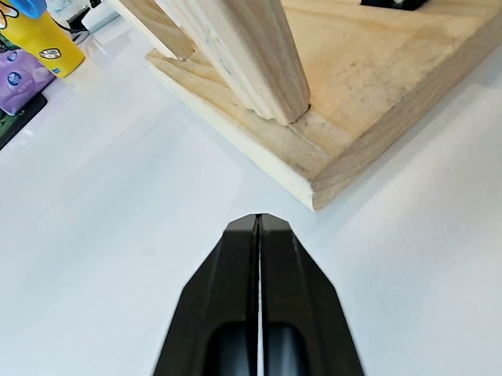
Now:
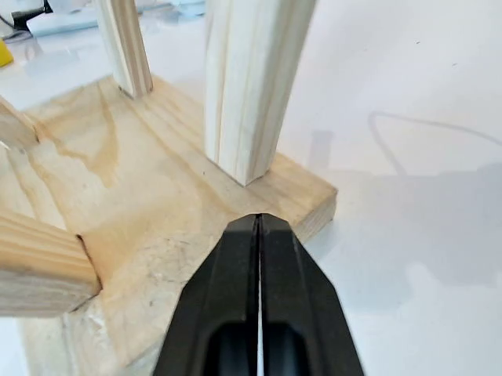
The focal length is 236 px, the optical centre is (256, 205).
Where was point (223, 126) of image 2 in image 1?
out of view
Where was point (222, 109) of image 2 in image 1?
out of view
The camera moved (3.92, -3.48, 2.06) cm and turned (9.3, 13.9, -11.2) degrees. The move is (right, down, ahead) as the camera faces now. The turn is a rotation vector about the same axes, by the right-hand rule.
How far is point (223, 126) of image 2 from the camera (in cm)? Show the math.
Match in image 1: out of view, so can't triangulate
Depth by eye ≈ 11.4 cm
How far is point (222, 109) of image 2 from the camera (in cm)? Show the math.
Match in image 1: out of view, so can't triangulate
Depth by eye ≈ 10.9 cm
